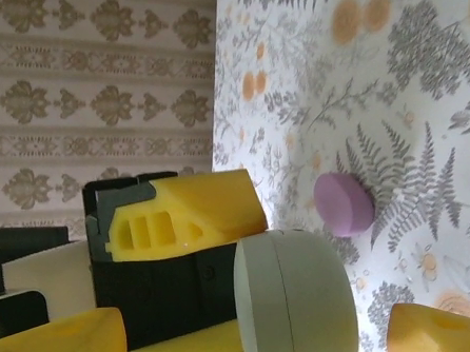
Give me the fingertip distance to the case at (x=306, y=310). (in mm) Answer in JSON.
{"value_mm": 13}
